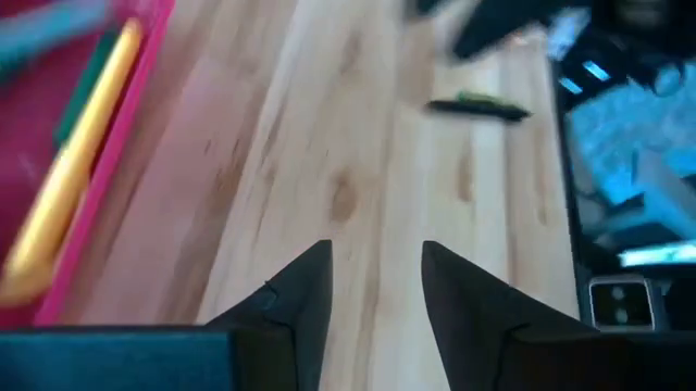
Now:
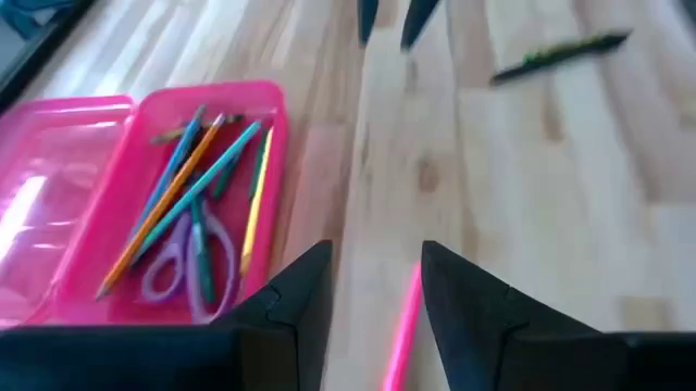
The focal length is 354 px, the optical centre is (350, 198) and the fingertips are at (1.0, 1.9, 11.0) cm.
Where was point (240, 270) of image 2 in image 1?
out of view
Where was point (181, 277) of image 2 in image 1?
out of view
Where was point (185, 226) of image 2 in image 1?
out of view
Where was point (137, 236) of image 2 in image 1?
out of view
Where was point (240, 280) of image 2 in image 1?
out of view
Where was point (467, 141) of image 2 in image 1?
[391, 170]
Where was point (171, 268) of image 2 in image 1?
out of view
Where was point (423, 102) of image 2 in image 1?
[357, 96]
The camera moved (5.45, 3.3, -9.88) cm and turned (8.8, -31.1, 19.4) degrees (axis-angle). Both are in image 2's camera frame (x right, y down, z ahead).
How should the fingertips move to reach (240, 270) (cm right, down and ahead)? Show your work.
Same point in image 1: out of view, so can't triangulate
Estimated depth: about 26.2 cm
Right of the camera = (x - centre x) * depth / focal length = (240 - 350) * 26.2 / 354 = -8.1 cm
Down from the camera = (y - centre y) * depth / focal length = (270 - 198) * 26.2 / 354 = 5.3 cm
Offset = (right, down, depth) - fingertips = (-8.1, 5.3, 26.2) - (1.0, 1.9, 11.0) = (-9.1, 3.4, 15.2) cm
Between the fingers? no
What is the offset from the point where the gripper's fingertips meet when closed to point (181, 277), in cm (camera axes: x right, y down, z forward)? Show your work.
Same point in image 1: out of view, so can't triangulate
Estimated depth: about 27.0 cm
Right of the camera = (x - centre x) * depth / focal length = (181 - 350) * 27.0 / 354 = -12.9 cm
Down from the camera = (y - centre y) * depth / focal length = (277 - 198) * 27.0 / 354 = 6.0 cm
Offset = (right, down, depth) - fingertips = (-12.9, 6.0, 27.0) - (1.0, 1.9, 11.0) = (-13.9, 4.1, 16.0) cm
Between the fingers? no
